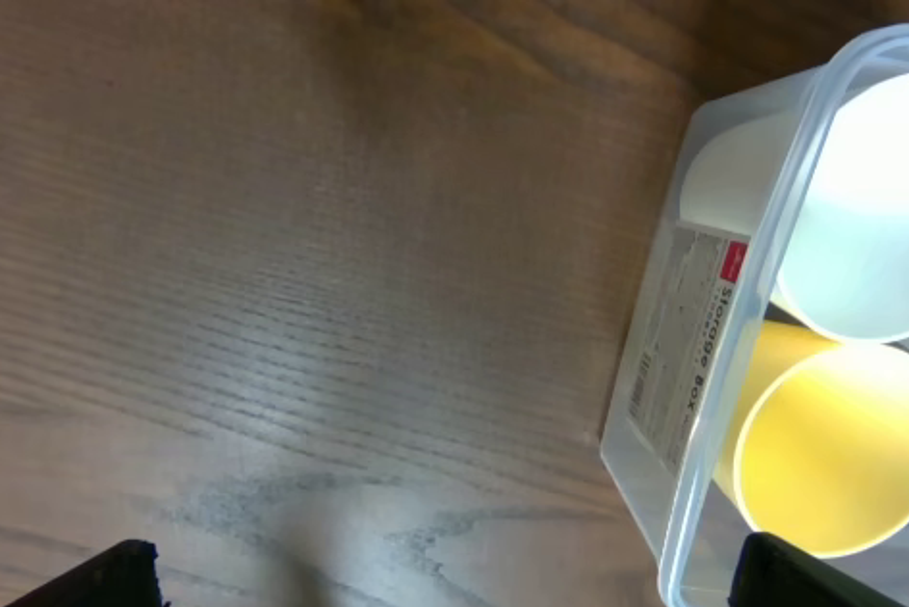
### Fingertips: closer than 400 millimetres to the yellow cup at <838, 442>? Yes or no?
Yes

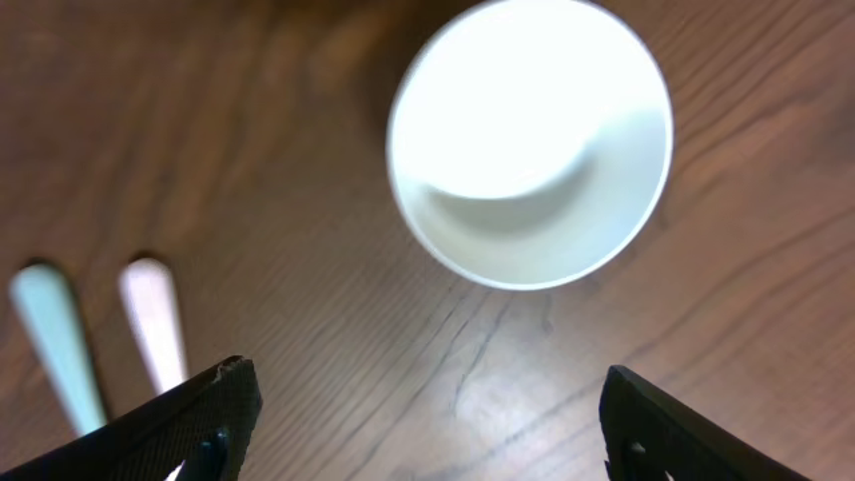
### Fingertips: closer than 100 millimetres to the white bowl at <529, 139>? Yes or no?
No

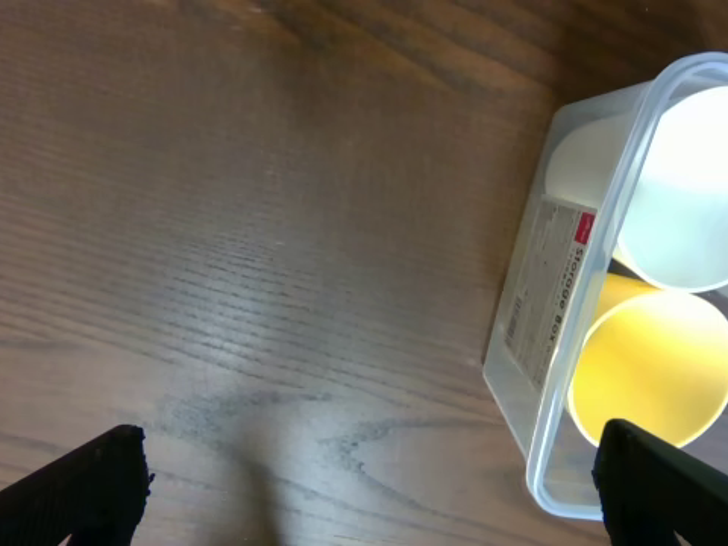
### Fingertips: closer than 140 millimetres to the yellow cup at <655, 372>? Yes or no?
No

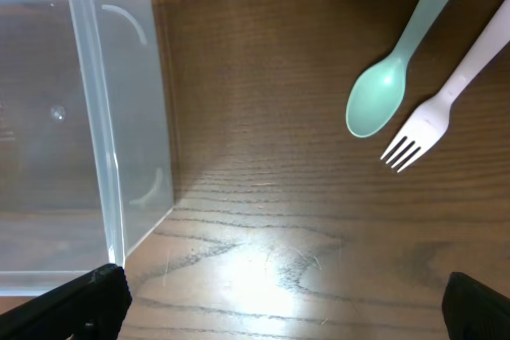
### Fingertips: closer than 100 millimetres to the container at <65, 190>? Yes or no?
No

